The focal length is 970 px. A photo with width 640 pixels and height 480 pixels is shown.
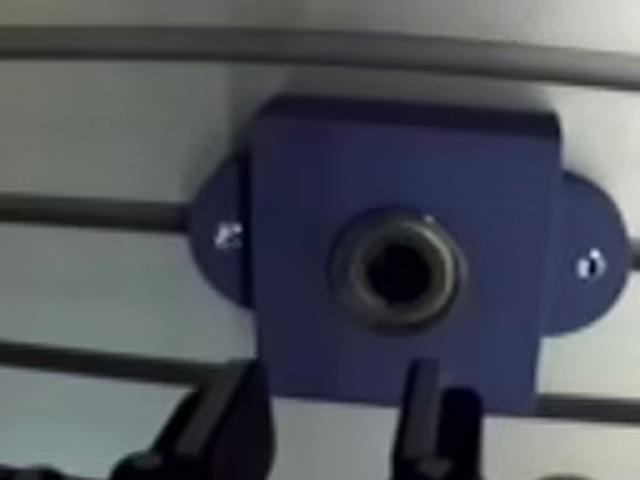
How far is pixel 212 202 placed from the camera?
10.22 inches

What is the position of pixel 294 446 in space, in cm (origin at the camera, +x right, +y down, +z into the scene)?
(-0.8, 6.3, 29.3)

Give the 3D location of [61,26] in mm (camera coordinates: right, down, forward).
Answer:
(-74, -59, 259)

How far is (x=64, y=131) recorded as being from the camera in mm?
271

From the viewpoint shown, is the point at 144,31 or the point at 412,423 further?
the point at 144,31

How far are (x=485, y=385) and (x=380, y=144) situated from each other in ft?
0.23

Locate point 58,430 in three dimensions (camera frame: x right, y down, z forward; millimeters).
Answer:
(-89, 62, 311)

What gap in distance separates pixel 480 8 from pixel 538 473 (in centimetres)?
13.9

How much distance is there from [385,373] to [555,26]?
0.10 m

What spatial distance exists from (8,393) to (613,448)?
197 mm

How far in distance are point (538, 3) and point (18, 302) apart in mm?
180

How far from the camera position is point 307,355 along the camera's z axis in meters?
0.25

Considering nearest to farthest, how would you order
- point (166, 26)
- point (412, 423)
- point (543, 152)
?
point (412, 423), point (543, 152), point (166, 26)

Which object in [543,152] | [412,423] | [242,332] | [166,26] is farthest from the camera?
[242,332]

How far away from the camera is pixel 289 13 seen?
246 millimetres

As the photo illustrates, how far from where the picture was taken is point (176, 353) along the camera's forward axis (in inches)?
11.42

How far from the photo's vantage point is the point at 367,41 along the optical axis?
25.0cm

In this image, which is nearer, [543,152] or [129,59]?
[543,152]

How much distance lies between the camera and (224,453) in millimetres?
151

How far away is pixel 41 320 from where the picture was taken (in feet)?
0.97

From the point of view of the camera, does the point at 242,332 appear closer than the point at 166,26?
No

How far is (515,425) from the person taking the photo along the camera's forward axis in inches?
10.93

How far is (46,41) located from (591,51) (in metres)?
0.15
